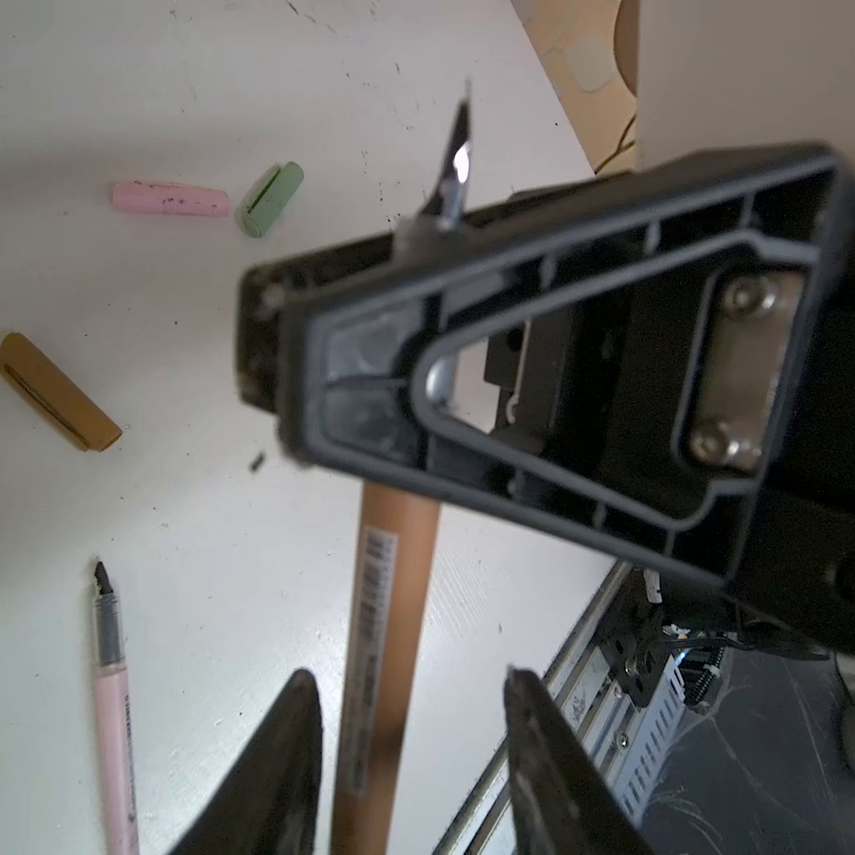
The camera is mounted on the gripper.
up or down in the image to move the gripper toward the brown pen seen at (389, 591)?
=> Up.
Does the brown pen seen at (389, 591) need to move down or up in the image so that it reaches the brown cap seen at (57, 391)?
=> Up.
Taking the pink pen seen at (114, 696) as the starting point, is the brown cap seen at (57, 391) up or down in the frame?
=> Up.
If the brown pen seen at (389, 591) were picked up and set down at the pink pen seen at (114, 696), which way would it have moved across the image: left or right?
=> Left.
To avoid a collision with the brown cap seen at (57, 391), should the gripper sidestep left or right?
=> Right.
